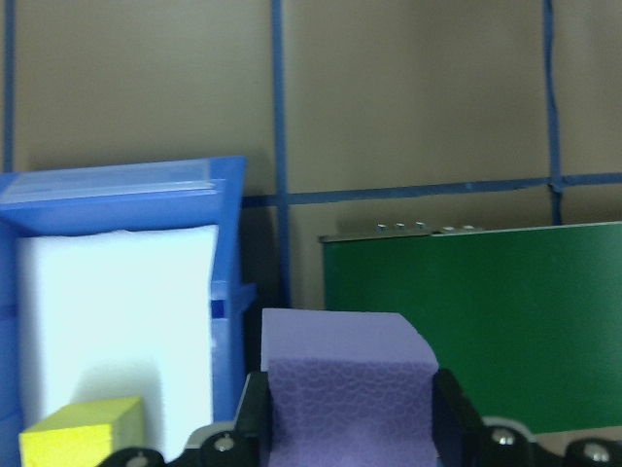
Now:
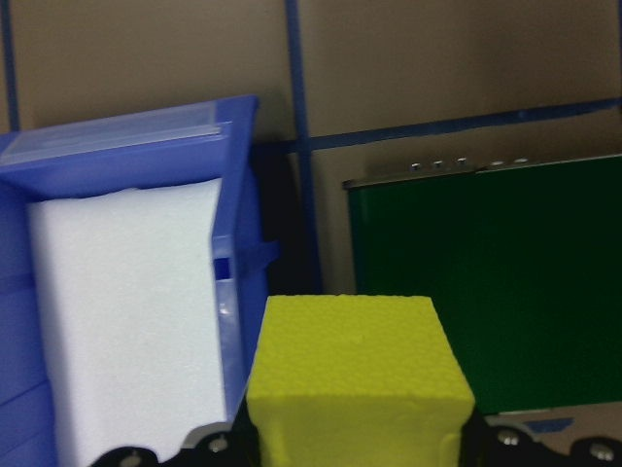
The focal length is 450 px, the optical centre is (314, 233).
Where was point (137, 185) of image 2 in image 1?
[129, 227]
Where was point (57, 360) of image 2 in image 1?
[34, 391]
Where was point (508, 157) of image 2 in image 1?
[458, 222]
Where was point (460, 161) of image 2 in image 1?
[418, 224]
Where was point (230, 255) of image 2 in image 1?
[226, 297]
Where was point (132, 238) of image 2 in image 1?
[120, 276]
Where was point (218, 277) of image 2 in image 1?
[213, 317]
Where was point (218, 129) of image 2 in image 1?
[212, 185]
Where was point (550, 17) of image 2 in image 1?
[493, 109]
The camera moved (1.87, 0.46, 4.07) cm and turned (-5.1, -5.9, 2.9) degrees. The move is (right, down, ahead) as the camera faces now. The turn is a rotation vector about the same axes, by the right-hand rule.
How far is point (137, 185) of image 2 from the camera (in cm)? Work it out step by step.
Match in image 1: (129, 227)
Lens distortion: small
Corrected for the turn = (129, 227) rotated by (5.1, 5.9, -2.9) degrees = (179, 196)
Shift in x = 179 - 137 = 42 px
Pixels from centre = 179 - 314 = -135 px
Depth = (focal length × move right - pixels from centre × move ahead) / shift = (450 × 1.87 - (-135) × 4.07) / 42 = (841.5 - (-549.45)) / 42 = 1390.95 / 42 = 33.1 cm
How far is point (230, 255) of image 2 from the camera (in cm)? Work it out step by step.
Match in image 1: (226, 297)
Lens distortion: small
Corrected for the turn = (226, 297) rotated by (5.1, 5.9, -2.9) degrees = (276, 259)
Shift in x = 276 - 230 = 46 px
Pixels from centre = 276 - 314 = -38 px
Depth = (focal length × move right - pixels from centre × move ahead) / shift = (450 × 1.87 - (-38) × 4.07) / 46 = (841.5 - (-154.66)) / 46 = 996.16 / 46 = 21.7 cm
